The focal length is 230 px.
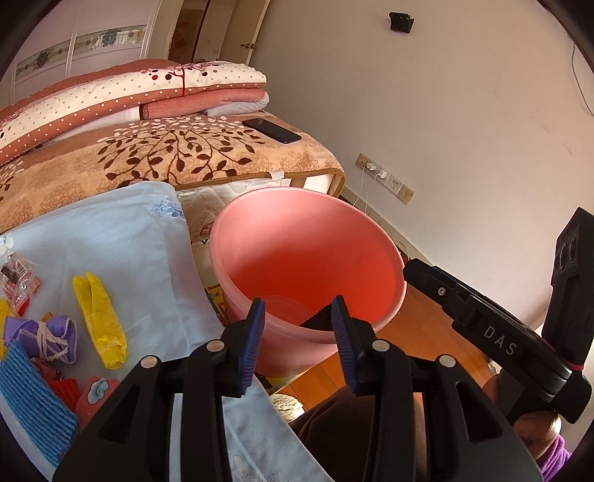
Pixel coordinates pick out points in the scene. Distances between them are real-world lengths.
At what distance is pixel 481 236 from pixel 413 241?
16.39 inches

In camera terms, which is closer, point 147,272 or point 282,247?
point 147,272

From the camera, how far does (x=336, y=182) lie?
58.9 centimetres

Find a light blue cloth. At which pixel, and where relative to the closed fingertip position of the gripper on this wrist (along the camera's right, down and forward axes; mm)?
(123, 252), offset (-192, -26, 68)

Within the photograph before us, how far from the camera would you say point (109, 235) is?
201 millimetres

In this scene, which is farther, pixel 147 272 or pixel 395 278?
pixel 395 278

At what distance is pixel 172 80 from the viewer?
379mm

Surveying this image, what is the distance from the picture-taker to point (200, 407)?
47mm

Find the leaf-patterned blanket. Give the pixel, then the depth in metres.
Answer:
(167, 156), 0.341 metres

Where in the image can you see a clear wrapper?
[19, 278]

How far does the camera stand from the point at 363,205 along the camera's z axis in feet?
4.607

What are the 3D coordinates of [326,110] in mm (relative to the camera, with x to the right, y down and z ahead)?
(200, -950, 1416)

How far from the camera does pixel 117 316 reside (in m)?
0.151

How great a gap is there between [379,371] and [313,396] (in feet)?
2.083

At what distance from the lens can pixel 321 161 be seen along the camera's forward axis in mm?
521

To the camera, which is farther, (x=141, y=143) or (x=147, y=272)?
(x=141, y=143)

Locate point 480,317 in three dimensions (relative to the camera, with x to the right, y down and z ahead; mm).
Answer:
(97, 39, 88)

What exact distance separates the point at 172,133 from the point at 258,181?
8.78 inches

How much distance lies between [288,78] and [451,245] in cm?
177.8

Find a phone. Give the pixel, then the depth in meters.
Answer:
[271,130], 0.522 meters

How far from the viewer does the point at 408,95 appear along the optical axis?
0.959 metres

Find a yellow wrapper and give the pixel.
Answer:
(98, 319)

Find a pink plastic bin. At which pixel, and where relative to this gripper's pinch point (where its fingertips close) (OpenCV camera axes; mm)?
(308, 260), offset (18, -9, 247)
